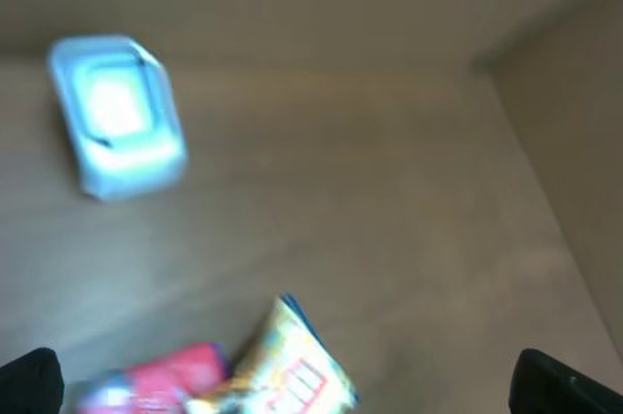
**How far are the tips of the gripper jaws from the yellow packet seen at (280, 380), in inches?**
approx 12.7 in

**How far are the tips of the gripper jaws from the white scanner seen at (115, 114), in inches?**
approx 13.8 in

